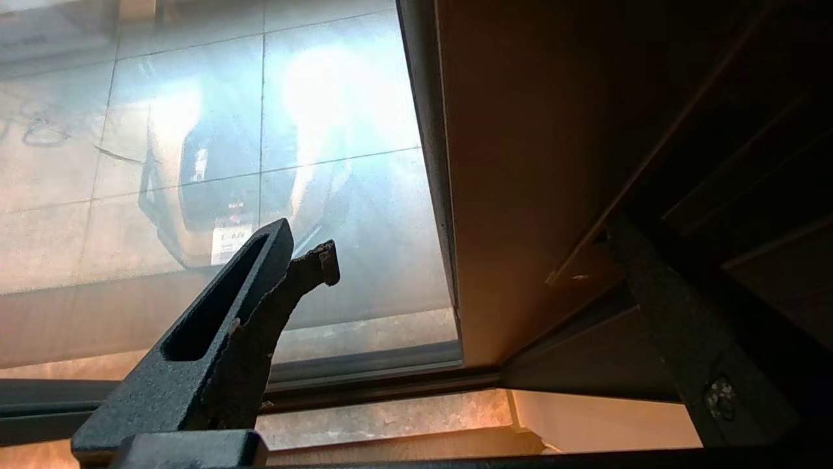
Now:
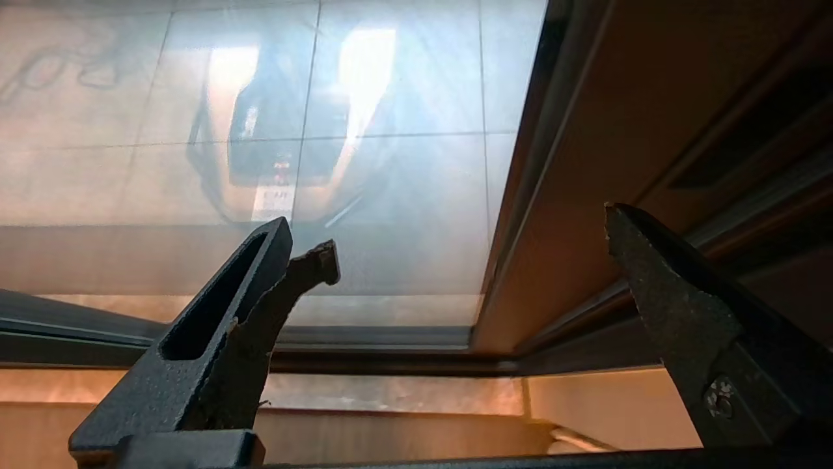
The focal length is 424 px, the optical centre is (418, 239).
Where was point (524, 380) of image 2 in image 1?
[508, 390]
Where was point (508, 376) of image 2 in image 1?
[492, 387]
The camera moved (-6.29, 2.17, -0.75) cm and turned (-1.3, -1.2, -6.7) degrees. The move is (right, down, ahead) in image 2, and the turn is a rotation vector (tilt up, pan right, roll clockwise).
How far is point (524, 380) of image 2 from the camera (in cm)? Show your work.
Same point in image 1: (508, 390)
Lens distortion: small
Corrected for the turn = (508, 390) rotated by (1.3, 1.2, 6.7) degrees = (499, 390)
Shift in x = 499 − 524 = -25 px
Pixels from centre = 499 − 418 = 81 px
Depth = (focal length × move right − pixels from centre × move ahead) ÷ shift = (424 × (-6.29) − 81 × (-0.75)) ÷ (-25) = (-2666.96 − (-60.75)) ÷ (-25) = -2606.21 ÷ (-25) = 104.2 cm
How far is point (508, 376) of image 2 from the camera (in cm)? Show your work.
Same point in image 1: (492, 387)
Lens distortion: small
Corrected for the turn = (492, 387) rotated by (1.3, 1.2, 6.7) degrees = (483, 385)
Shift in x = 483 − 508 = -25 px
Pixels from centre = 483 − 418 = 65 px
Depth = (focal length × move right − pixels from centre × move ahead) ÷ shift = (424 × (-6.29) − 65 × (-0.75)) ÷ (-25) = (-2666.96 − (-48.75)) ÷ (-25) = -2618.21 ÷ (-25) = 104.7 cm
